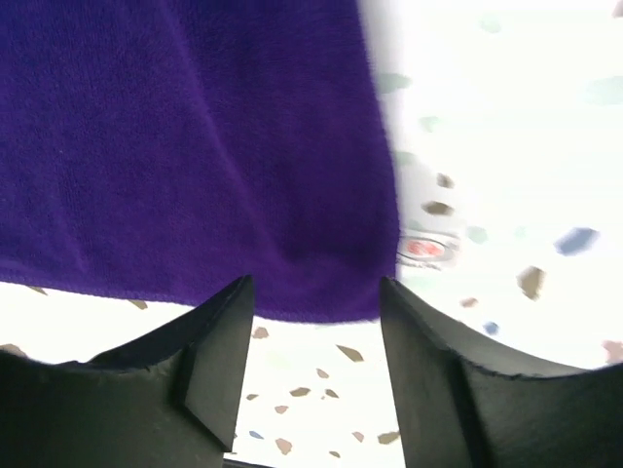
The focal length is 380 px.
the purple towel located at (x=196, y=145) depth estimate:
15.4 cm
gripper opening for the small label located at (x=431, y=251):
2.5 cm
